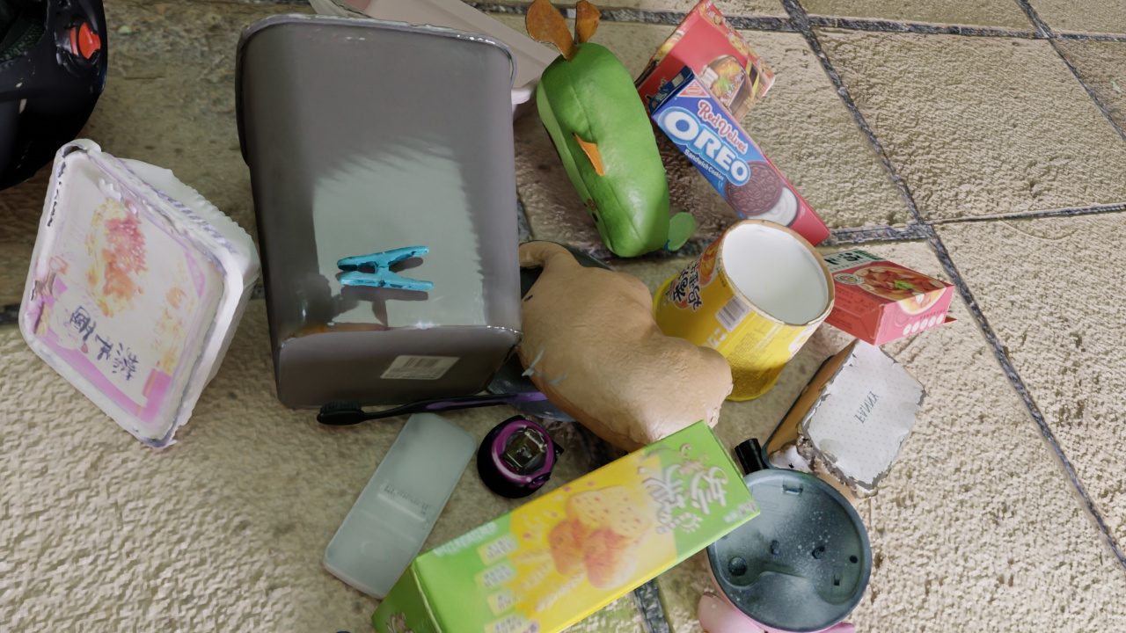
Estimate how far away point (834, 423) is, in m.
0.672
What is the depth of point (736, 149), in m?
0.745
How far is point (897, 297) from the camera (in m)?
0.744
